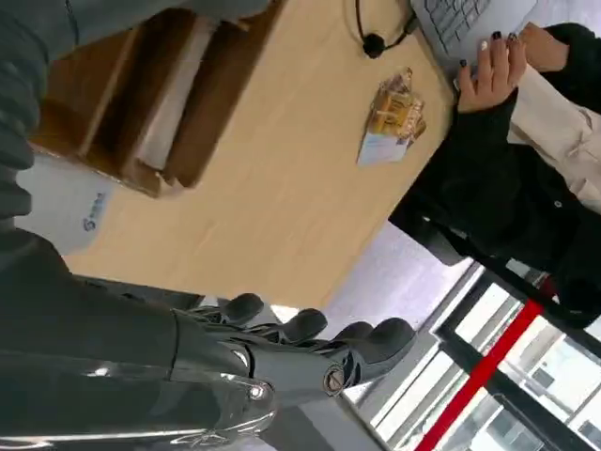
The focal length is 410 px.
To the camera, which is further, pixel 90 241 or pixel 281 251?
pixel 281 251

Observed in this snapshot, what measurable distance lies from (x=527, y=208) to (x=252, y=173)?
55.5cm

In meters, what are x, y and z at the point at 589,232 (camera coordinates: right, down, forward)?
(0.539, 0.013, 0.743)

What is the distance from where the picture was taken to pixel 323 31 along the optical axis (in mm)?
401

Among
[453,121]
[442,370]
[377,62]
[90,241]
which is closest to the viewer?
[90,241]

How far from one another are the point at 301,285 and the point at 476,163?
0.35m

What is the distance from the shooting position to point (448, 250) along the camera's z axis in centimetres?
105.6

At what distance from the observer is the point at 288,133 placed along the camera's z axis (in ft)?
1.46

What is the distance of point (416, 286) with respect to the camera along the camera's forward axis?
2.90 meters

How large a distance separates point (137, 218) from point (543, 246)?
714mm

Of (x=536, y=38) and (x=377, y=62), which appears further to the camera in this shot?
(x=536, y=38)

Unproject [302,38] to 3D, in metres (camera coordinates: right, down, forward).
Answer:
(0.002, -0.179, 0.391)

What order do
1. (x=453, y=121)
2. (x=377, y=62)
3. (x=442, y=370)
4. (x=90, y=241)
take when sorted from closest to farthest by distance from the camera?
(x=90, y=241) → (x=377, y=62) → (x=453, y=121) → (x=442, y=370)

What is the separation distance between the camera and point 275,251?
53.8 centimetres

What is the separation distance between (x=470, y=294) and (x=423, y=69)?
10.795ft

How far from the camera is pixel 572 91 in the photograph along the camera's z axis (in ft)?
2.73

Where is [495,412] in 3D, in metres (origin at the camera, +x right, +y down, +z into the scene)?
(1.620, 1.559, 3.316)

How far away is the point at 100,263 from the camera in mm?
387

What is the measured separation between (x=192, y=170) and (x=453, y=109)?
48.8 cm

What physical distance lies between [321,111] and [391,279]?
225.1 centimetres

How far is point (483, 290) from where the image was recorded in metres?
3.40

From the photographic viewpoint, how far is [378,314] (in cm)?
276.7

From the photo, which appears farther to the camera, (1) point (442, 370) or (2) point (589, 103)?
(1) point (442, 370)
